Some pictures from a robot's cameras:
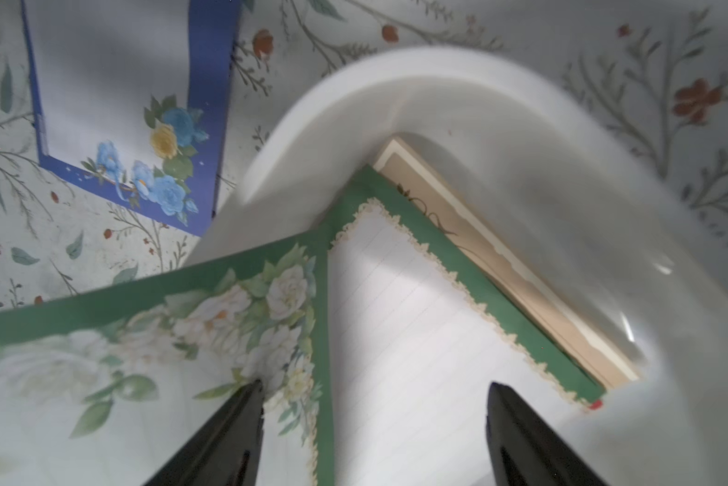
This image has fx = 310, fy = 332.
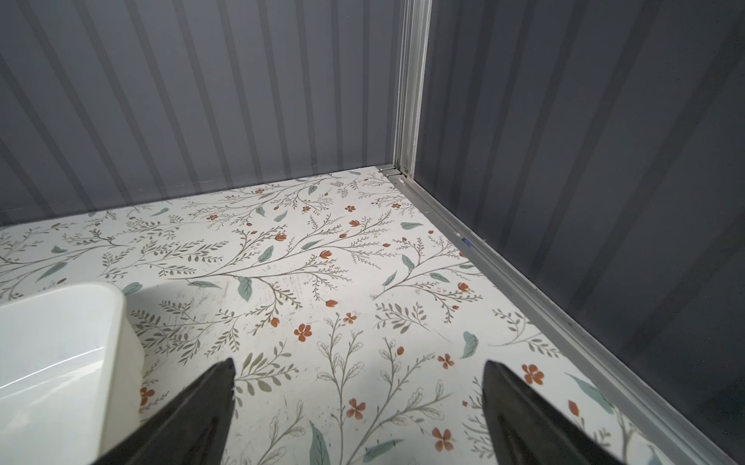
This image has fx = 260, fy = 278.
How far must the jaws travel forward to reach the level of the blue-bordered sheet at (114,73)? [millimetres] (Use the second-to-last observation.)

125 mm

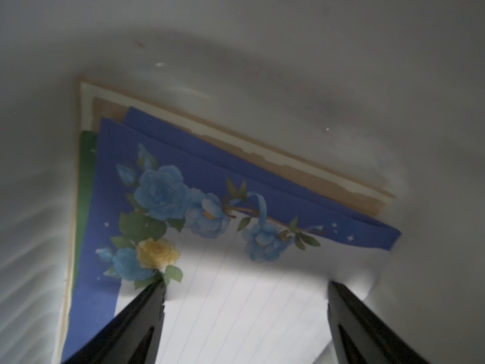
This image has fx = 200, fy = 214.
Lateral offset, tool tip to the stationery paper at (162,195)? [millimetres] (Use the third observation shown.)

38 mm left

